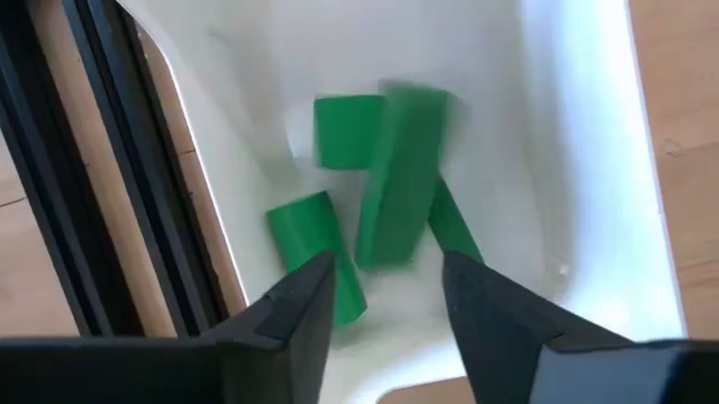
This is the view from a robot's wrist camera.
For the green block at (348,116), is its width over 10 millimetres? yes
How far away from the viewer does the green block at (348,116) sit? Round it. 15 centimetres
